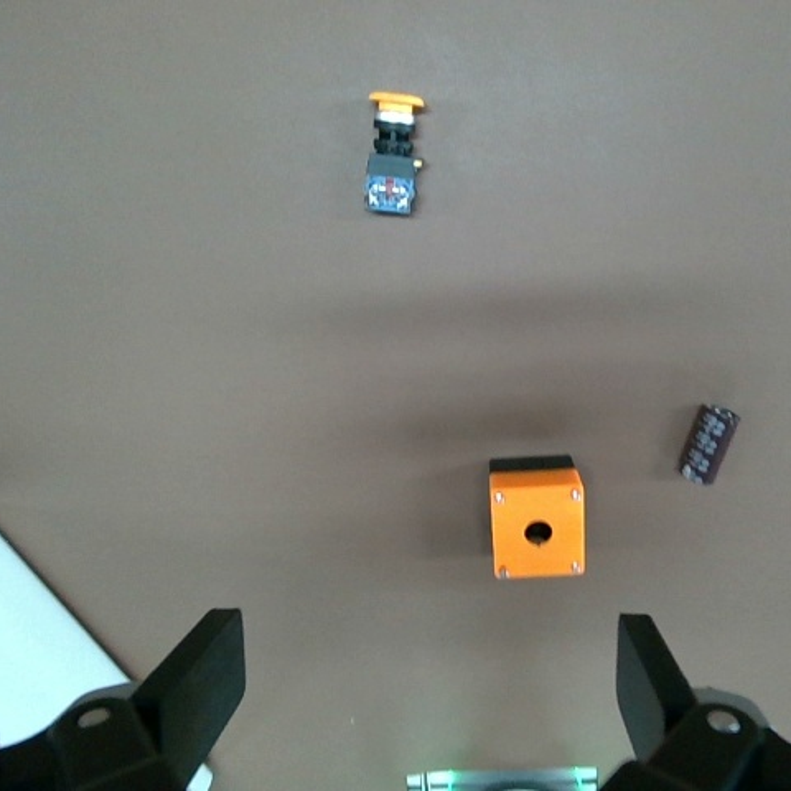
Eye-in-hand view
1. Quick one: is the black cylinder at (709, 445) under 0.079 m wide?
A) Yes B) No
A)
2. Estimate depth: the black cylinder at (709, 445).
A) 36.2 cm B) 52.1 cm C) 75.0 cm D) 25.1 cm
B)
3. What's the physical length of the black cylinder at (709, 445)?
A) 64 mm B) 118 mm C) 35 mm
A)
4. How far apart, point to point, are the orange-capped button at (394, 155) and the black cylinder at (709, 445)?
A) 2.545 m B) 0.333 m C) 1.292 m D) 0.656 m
B)
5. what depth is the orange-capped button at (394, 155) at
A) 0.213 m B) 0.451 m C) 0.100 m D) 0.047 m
B)
